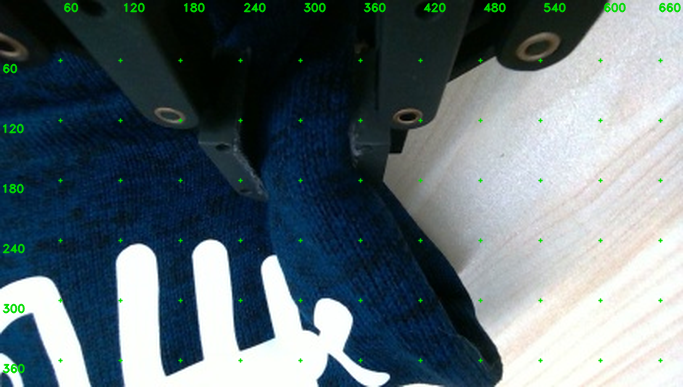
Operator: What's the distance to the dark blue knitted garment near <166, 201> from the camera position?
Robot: Around 10.6 centimetres.
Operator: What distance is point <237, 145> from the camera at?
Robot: Around 7.5 centimetres.
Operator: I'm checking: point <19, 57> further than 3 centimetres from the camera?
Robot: Yes.
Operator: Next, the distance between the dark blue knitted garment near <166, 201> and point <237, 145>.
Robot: Around 4.5 centimetres.
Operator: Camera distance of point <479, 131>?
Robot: Around 10.6 centimetres.
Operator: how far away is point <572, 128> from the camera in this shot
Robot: Around 10.0 centimetres.
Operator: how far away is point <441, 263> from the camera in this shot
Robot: Around 10.4 centimetres.
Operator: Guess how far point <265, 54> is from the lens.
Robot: Around 8.4 centimetres.
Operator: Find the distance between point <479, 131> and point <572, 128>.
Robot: Around 2.6 centimetres.
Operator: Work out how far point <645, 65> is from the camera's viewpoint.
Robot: Around 9.2 centimetres.
